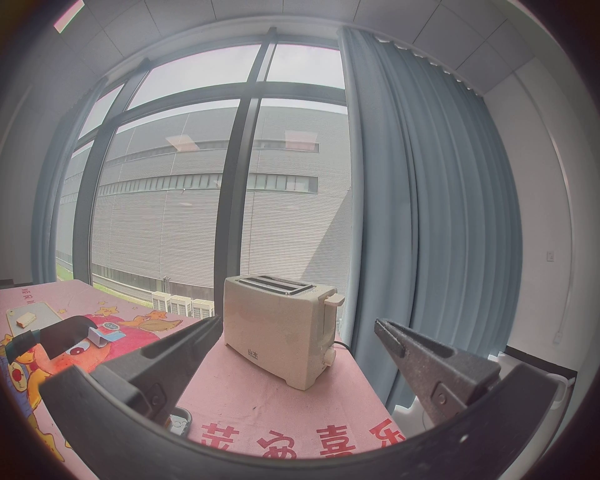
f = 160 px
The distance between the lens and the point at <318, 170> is 79.5 centimetres.
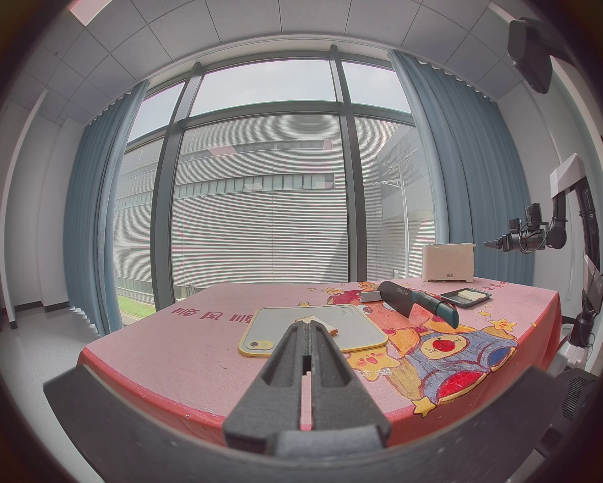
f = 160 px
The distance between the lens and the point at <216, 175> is 109.3 centimetres.
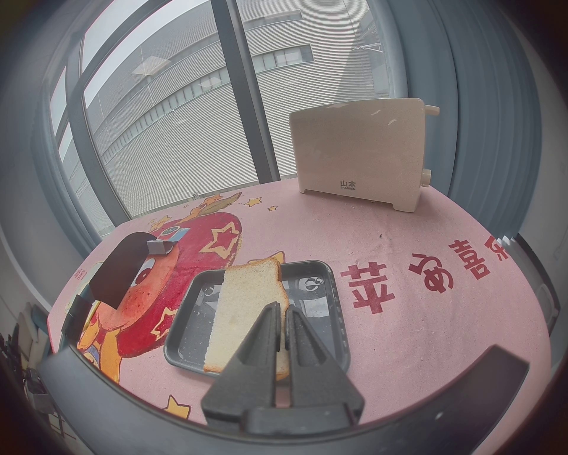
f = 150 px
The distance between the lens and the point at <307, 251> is 18.3 centimetres.
